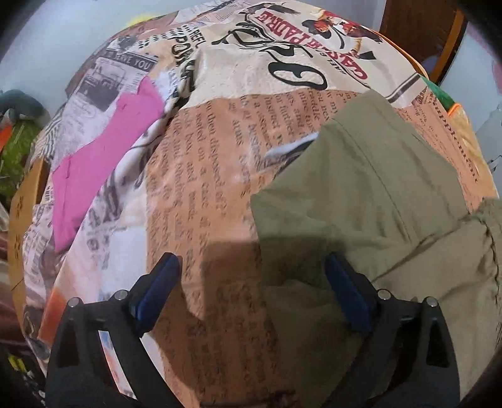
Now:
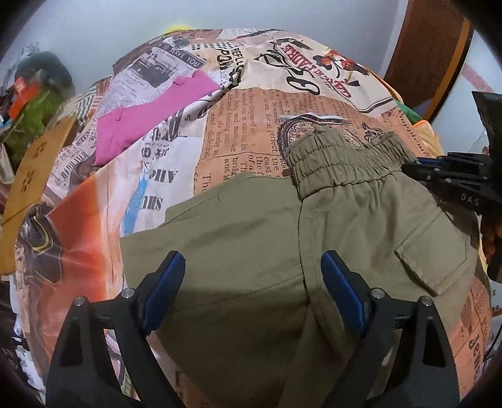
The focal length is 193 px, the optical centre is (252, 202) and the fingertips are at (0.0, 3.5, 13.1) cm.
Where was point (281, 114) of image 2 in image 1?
[267, 147]
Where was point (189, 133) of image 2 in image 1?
[128, 218]
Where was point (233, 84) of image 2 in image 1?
[182, 98]
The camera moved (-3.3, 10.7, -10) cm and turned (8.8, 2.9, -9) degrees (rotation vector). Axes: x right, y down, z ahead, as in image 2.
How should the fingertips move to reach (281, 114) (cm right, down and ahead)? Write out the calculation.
Match in image 1: (267, 147)
Lens distortion: too large to triangulate
Depth ~ 25.2 cm
Right of the camera ~ 4.2 cm
Down from the camera ~ -12.5 cm
From the fingertips = (right, down, depth) - fingertips = (4.2, -12.5, 25.2) - (0.0, 3.5, 13.1) = (4.2, -16.0, 12.1) cm
Would closing now pinch that exact spot? no
